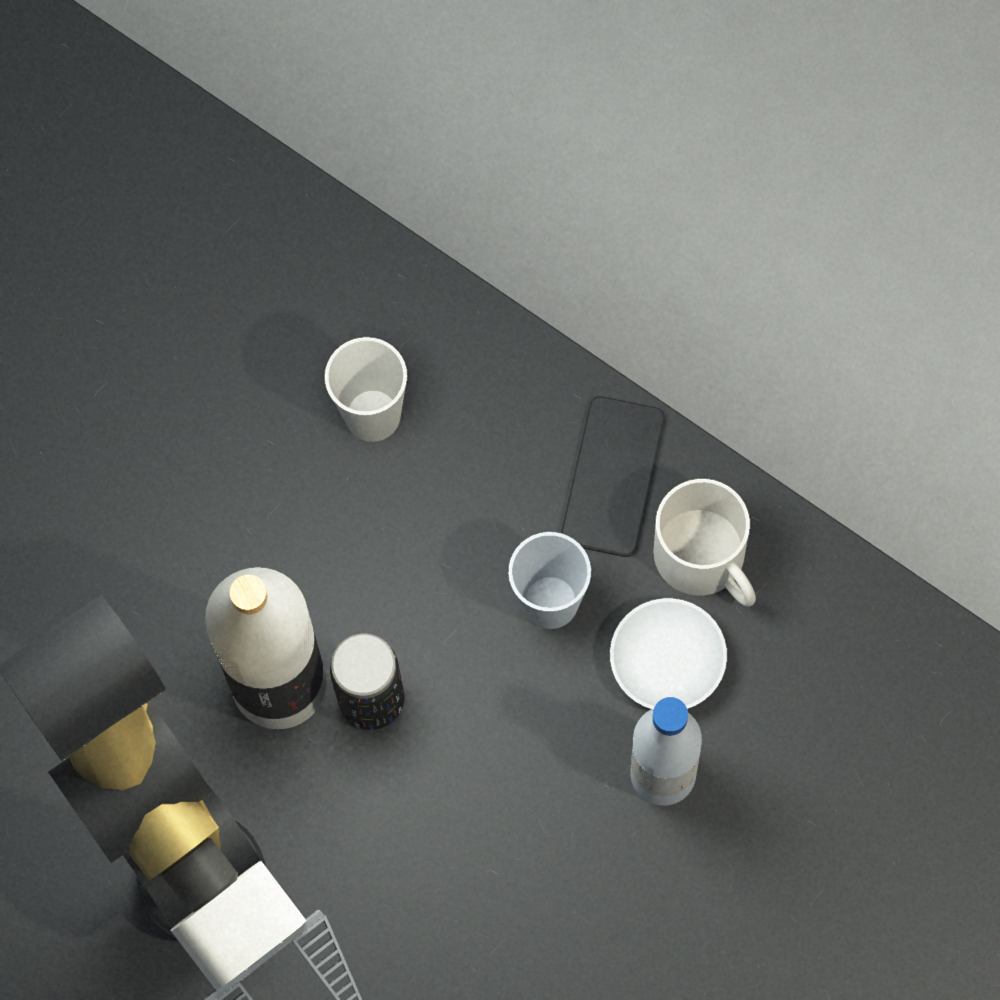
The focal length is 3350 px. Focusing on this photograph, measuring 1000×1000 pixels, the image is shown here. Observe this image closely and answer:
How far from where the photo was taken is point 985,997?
9.817 feet

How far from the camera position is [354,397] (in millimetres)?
3166

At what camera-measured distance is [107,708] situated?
8.227 feet

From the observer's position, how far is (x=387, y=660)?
116.59 inches

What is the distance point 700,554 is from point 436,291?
14.28 inches

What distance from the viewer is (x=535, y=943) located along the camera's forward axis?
3.02m

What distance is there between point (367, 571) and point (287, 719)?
167 millimetres

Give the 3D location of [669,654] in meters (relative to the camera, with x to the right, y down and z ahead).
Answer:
(0.156, 0.143, 3.088)

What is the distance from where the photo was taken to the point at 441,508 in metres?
3.14

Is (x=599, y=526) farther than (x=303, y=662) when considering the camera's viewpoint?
Yes

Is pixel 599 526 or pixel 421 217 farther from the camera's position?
pixel 421 217

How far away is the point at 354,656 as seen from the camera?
2963mm

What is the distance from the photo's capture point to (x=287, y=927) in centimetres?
259.9

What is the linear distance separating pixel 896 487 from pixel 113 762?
1.51 m

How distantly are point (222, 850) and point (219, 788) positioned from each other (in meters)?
0.18

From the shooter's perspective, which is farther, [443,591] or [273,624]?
[443,591]

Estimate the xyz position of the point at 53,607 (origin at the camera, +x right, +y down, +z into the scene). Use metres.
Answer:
(-0.416, 0.100, 3.117)

